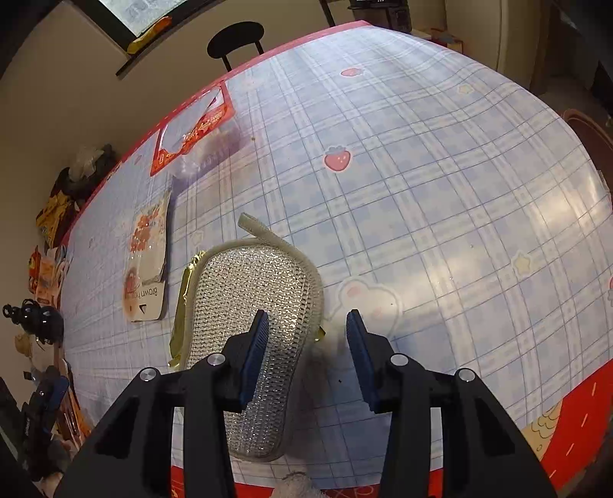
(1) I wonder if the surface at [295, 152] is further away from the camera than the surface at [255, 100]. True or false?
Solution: False.
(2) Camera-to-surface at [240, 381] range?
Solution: 2.8 inches.
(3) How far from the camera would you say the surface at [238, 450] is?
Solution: 4.0 inches.
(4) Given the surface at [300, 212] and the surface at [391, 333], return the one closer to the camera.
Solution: The surface at [391, 333].
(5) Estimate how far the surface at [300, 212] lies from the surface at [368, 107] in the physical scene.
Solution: 5.5 inches.
